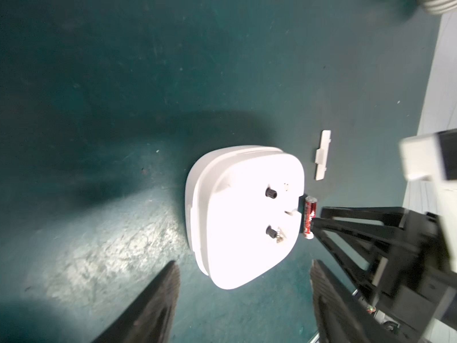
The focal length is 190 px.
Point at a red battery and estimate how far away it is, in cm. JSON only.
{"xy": [311, 200], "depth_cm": 22.1}
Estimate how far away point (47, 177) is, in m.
0.092
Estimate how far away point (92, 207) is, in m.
0.105
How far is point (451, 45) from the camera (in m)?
0.424
